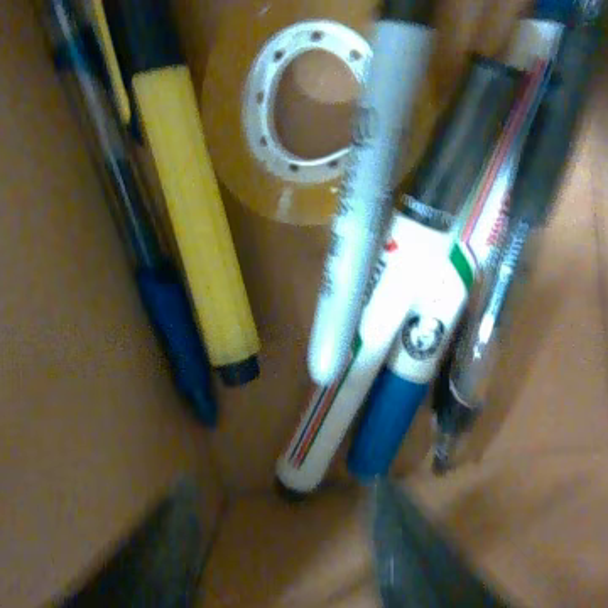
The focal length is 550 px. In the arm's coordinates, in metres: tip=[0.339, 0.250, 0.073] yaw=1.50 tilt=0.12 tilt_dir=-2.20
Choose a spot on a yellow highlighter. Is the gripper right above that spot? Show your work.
Yellow highlighter: at (228, 301)
Going straight down, the gripper lands at: (316, 328)
Gap right in the picture ≈ -0.022 m
Gap up in the picture ≈ 0.014 m
Picture right, in the arm's axes = (cos(yaw), sin(yaw)) = (cos(1.50), sin(1.50)) = (0.071, 0.997)
Picture up, in the arm's axes = (-sin(yaw), cos(yaw)) = (-0.997, 0.071)
Move = gap right × picture right + gap up × picture up = -0.022 × (0.071, 0.997) + 0.014 × (-0.997, 0.071) = (-0.016, -0.021) m
Goal = tip + move = (0.339, 0.250) + (-0.016, -0.021) = (0.323, 0.229) m
Length of the move = √((-0.016)² + (-0.021)²) = 0.026 m
Lined up (within 0.02 m)? 0.026 ≥ 0.02, so no
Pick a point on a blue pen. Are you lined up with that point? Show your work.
Blue pen: at (78, 56)
Going straight down, the gripper lands at: (316, 328)
Gap right in the picture ≈ -0.061 m
Gap up in the picture ≈ 0.075 m
Picture right, in the arm's axes = (cos(yaw), sin(yaw)) = (cos(1.50), sin(1.50)) = (0.071, 0.997)
Picture up, in the arm's axes = (-sin(yaw), cos(yaw)) = (-0.997, 0.071)
Move = gap right × picture right + gap up × picture up = -0.061 × (0.071, 0.997) + 0.075 × (-0.997, 0.071) = (-0.079, -0.055) m
Goal = tip + move = (0.339, 0.250) + (-0.079, -0.055) = (0.260, 0.195) m
Length of the move = √((-0.079)² + (-0.055)²) = 0.096 m
Lined up (within 0.02 m)? 0.096 ≥ 0.02, so no
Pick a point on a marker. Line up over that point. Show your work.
Marker: at (472, 124)
Going straight down, the gripper lands at: (316, 328)
Gap right in the picture ≈ 0.035 m
Gap up in the picture ≈ 0.060 m
Picture right, in the arm's axes = (cos(yaw), sin(yaw)) = (cos(1.50), sin(1.50)) = (0.071, 0.997)
Picture up, in the arm's axes = (-sin(yaw), cos(yaw)) = (-0.997, 0.071)
Move = gap right × picture right + gap up × picture up = 0.035 × (0.071, 0.997) + 0.060 × (-0.997, 0.071) = (-0.057, 0.039) m
Goal = tip + move = (0.339, 0.250) + (-0.057, 0.039) = (0.282, 0.289) m
Length of the move = √((-0.057)² + 0.039²) = 0.069 m
Lined up before the move (within 0.02 m)? 0.069 ≥ 0.02, so no
